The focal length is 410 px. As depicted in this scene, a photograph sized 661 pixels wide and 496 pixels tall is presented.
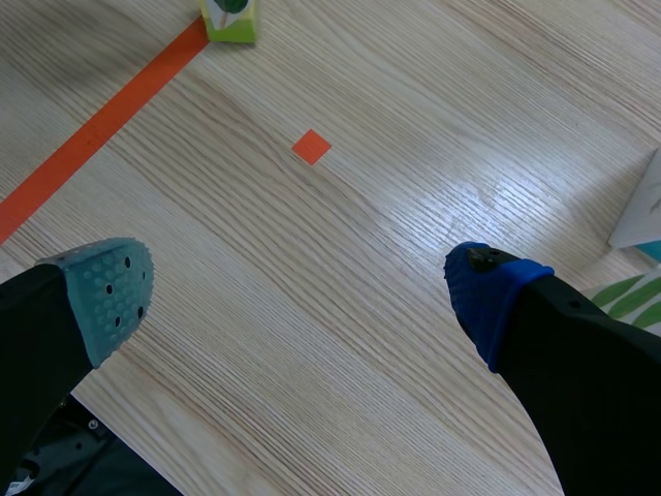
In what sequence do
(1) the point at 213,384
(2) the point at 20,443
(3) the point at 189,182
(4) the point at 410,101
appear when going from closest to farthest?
(2) the point at 20,443
(1) the point at 213,384
(3) the point at 189,182
(4) the point at 410,101

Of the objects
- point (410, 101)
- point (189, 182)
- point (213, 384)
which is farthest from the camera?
point (410, 101)

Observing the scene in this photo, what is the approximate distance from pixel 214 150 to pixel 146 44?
0.310ft

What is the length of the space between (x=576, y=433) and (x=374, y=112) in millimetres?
243

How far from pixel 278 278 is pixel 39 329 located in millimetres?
176

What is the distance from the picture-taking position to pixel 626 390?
64 millimetres

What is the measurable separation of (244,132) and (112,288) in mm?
194

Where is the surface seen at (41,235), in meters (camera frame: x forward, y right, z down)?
(0.251, -0.185, -0.007)

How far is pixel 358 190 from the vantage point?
26.8 centimetres

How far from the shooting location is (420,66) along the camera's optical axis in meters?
0.289

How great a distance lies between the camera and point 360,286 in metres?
0.255

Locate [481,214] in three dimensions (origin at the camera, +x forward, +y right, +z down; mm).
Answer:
(270, 97, -21)

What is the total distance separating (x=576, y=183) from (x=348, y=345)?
19.3 centimetres

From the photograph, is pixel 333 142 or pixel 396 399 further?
pixel 333 142

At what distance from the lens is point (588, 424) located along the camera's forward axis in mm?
72

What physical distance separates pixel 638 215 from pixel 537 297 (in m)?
0.234

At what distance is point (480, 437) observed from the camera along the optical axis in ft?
0.791

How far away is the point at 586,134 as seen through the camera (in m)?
0.285

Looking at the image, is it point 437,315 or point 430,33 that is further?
point 430,33

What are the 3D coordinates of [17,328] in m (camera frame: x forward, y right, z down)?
(0.073, -0.059, 0.015)

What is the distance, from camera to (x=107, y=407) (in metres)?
0.233

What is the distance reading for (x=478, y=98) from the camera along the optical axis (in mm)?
286

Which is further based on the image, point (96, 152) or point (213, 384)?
point (96, 152)
